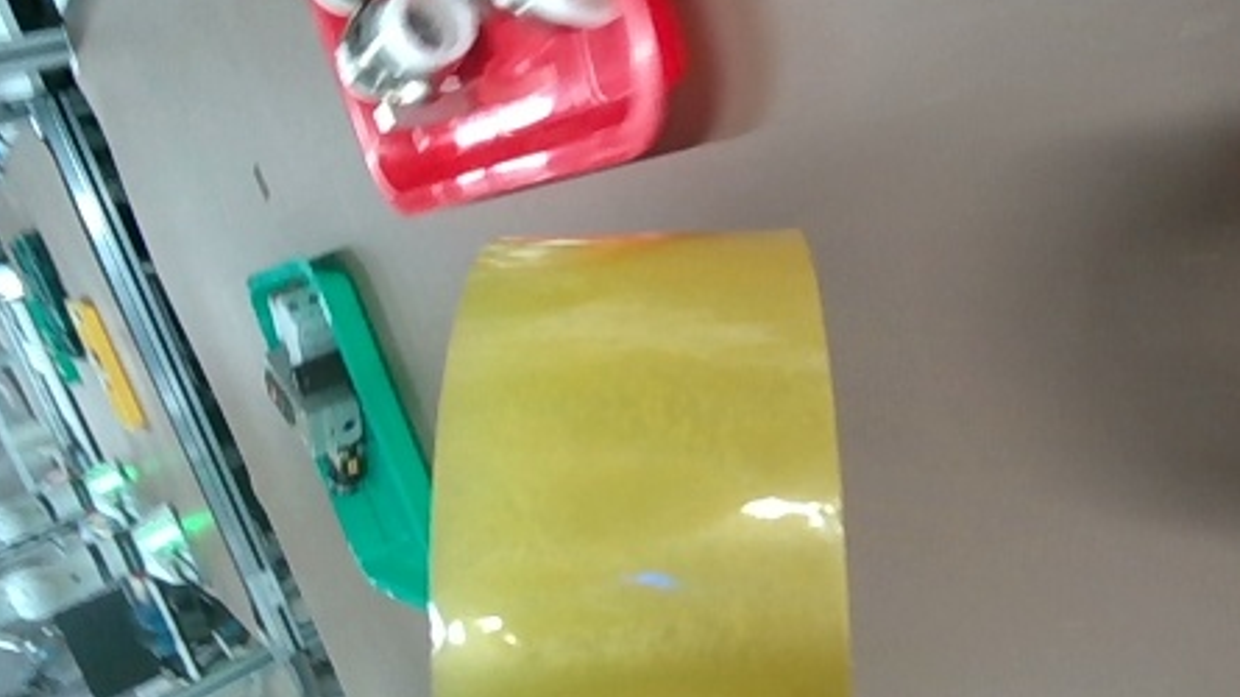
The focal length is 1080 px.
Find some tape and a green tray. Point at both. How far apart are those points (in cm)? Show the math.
Tape: pixel (639, 550), depth ≈ 12.4 cm
Green tray: pixel (391, 564), depth ≈ 105.7 cm
Difference in the image plane ≈ 37.5 cm
Depth difference = 105.7 - 12.4 = 93.3 cm
Distance = sqrt(difference in the image plane^2 + depth difference^2) = sqrt(37.5^2 + 93.3^2) = 100.6 cm
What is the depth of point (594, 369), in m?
0.13
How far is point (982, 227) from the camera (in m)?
0.34
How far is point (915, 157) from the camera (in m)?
0.35
